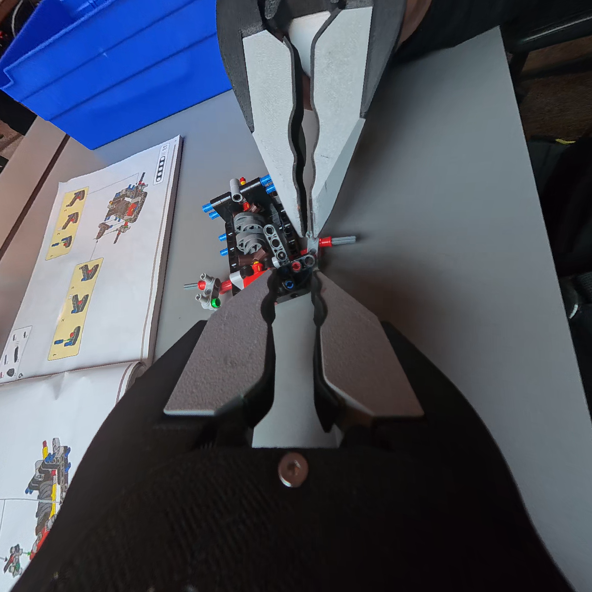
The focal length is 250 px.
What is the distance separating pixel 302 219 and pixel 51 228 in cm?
35.2

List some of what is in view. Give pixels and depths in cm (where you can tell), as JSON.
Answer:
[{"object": "red-bushed axle", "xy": [339, 240], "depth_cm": 16.8}, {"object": "green pin", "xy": [215, 302]}]

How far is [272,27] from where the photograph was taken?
0.125 metres

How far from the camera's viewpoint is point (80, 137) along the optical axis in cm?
34.3

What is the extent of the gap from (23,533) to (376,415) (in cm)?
27.0

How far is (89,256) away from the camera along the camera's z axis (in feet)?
0.870

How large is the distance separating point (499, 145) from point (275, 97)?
15.1 centimetres

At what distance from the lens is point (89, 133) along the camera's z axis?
340 millimetres

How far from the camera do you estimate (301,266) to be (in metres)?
0.146

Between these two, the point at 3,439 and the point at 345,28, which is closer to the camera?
the point at 345,28

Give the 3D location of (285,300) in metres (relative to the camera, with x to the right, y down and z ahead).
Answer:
(-0.007, 0.003, 0.163)

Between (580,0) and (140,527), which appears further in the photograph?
(580,0)

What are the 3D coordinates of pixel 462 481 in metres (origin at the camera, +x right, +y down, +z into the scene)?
(0.035, 0.038, 0.051)

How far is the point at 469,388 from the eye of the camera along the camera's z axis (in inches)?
4.97

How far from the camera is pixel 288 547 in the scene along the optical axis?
1.59 inches

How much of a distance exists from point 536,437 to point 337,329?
0.357 ft

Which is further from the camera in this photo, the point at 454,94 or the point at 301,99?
the point at 454,94

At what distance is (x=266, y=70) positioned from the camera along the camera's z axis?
0.126m
